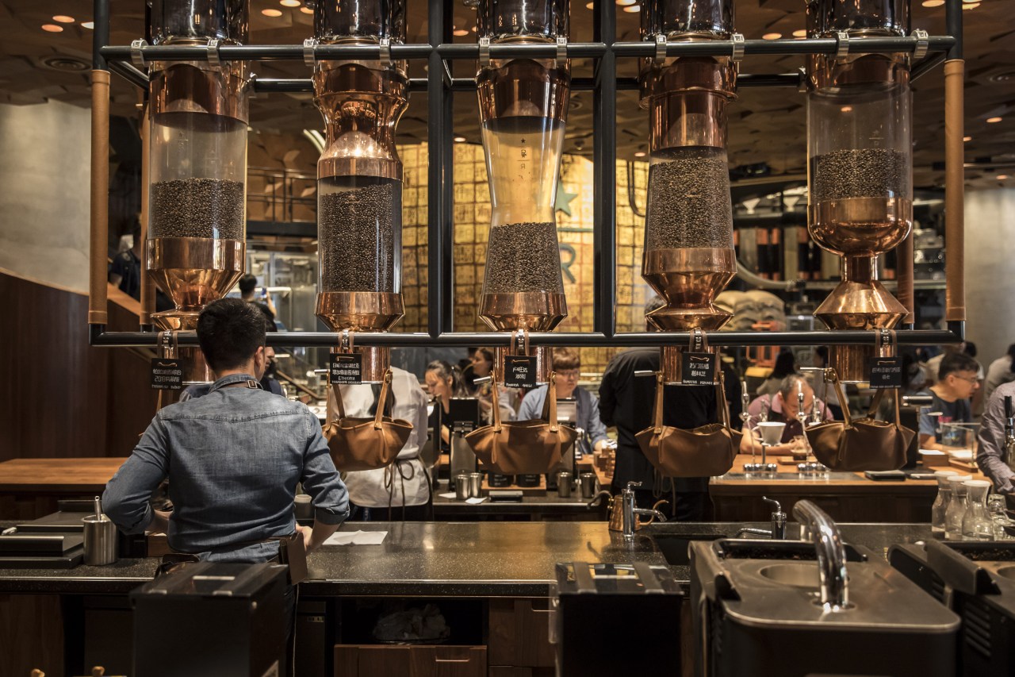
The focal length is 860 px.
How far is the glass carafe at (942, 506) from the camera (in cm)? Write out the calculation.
Endpoints: (946, 471), (938, 533)
True span ≈ 21.2 cm
Span in pixels = √((946 − 938)² + (533 − 471)²) = 63 px
Distance from the camera = focal length × true span ÷ span in pixels = 860 × 21.2 ÷ 63 = 289.4 cm
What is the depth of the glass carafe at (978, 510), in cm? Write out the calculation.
Endpoints: (978, 479), (978, 539)
True span ≈ 19.0 cm
Span in pixels = 539 − 479 = 60 px
Distance from the camera = focal length × true span ÷ span in pixels = 860 × 19.0 ÷ 60 = 272.3 cm
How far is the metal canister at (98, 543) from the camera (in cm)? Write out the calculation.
Endpoints: (100, 514), (100, 566)
True span ≈ 15.9 cm
Span in pixels = 566 − 514 = 52 px
Distance from the camera = focal length × true span ÷ span in pixels = 860 × 15.9 ÷ 52 = 263.0 cm
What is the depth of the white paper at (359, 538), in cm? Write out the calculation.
Endpoints: (328, 538), (385, 537)
True span ≈ 19.7 cm
Span in pixels = √((385 − 328)² + (538 − 537)²) = 57 px
Distance from the camera = focal length × true span ÷ span in pixels = 860 × 19.7 ÷ 57 = 297.2 cm
